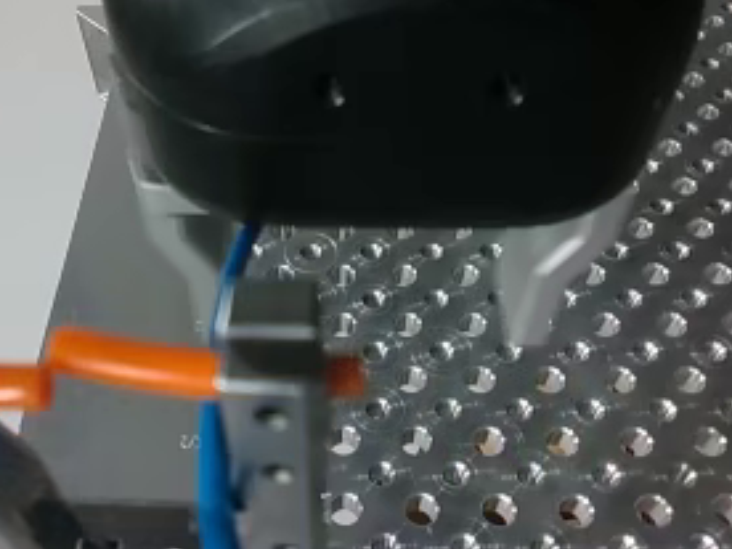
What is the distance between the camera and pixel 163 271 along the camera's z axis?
0.857 feet

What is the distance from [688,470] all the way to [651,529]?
2.1 centimetres

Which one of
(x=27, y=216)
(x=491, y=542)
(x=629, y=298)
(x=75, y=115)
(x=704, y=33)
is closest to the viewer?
(x=491, y=542)

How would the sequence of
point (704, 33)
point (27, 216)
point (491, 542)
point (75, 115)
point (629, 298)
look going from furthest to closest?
1. point (704, 33)
2. point (75, 115)
3. point (27, 216)
4. point (629, 298)
5. point (491, 542)

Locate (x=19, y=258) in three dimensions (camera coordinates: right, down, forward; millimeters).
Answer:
(-120, -6, 272)

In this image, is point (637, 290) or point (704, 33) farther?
point (704, 33)

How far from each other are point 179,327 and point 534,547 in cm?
12.1

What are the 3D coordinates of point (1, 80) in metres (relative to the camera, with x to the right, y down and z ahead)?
(-0.158, -0.084, 0.342)

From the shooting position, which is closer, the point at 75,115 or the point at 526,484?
the point at 526,484

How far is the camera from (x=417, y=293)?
10.18 inches

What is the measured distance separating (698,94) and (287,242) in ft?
0.574

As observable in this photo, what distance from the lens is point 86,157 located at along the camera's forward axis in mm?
308

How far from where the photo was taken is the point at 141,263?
0.263 m

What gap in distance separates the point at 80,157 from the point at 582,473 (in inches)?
8.44

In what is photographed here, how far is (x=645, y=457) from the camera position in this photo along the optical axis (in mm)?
224

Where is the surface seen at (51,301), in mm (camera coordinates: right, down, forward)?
(-103, 9, 259)

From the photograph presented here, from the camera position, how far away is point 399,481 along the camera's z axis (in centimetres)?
21.7

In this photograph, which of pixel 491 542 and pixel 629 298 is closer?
pixel 491 542

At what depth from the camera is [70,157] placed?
12.13 inches

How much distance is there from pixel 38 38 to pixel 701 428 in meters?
0.317

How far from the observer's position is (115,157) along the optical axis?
29.6cm

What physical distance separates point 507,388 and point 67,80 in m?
0.233

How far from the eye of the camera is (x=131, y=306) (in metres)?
0.252
